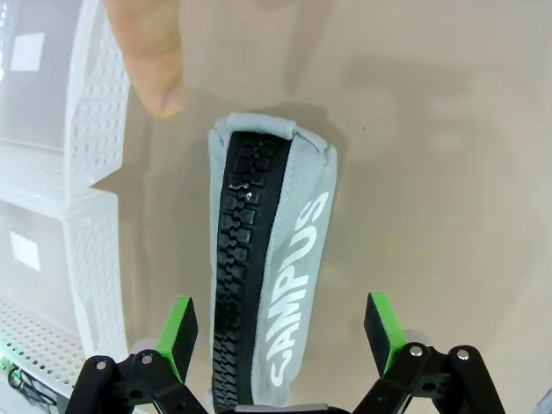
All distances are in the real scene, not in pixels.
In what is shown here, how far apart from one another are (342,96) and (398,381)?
16.2 centimetres

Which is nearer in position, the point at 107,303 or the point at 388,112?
the point at 388,112

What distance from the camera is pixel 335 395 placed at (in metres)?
0.265

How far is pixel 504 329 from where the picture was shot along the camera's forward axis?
0.219 meters

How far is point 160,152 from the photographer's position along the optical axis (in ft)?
0.709

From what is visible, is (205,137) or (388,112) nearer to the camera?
(388,112)

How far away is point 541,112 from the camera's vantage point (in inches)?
6.50

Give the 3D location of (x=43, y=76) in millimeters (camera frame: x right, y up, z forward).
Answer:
(-202, 115, 208)

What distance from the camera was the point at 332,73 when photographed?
18.4cm

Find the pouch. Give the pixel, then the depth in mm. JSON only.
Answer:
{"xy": [269, 268], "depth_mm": 137}

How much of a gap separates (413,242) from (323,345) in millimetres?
113

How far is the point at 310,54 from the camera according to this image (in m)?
0.183

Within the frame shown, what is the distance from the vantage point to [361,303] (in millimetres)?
229

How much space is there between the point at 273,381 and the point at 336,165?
14.5cm

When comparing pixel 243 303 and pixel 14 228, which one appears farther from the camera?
pixel 14 228

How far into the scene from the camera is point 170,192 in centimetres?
22.4

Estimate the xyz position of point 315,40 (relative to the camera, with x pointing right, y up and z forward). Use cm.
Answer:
(2.4, 10.3, 18.0)

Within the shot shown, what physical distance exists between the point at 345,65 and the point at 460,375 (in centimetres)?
17.5
